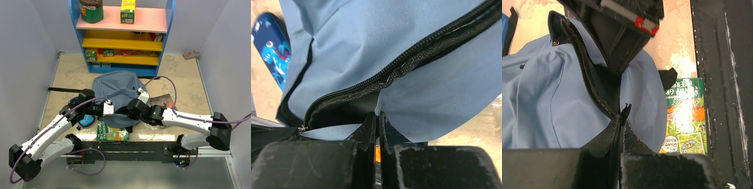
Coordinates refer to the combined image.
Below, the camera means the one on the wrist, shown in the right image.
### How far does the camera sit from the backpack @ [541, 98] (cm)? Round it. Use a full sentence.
The backpack @ [541, 98] lies at roughly 26 centimeters from the camera.

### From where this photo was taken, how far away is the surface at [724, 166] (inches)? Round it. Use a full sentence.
Seen from the camera, the surface at [724, 166] lies at a depth of 10 inches.

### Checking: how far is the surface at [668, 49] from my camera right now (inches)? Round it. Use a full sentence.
The surface at [668, 49] sits 13 inches from the camera.

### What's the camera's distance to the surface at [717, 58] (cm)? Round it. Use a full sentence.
In this image, the depth of the surface at [717, 58] is roughly 29 centimeters.

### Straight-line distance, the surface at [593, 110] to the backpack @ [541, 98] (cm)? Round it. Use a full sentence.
The straight-line distance between the surface at [593, 110] and the backpack @ [541, 98] is 10 centimeters.

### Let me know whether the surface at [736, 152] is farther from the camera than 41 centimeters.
Nope.

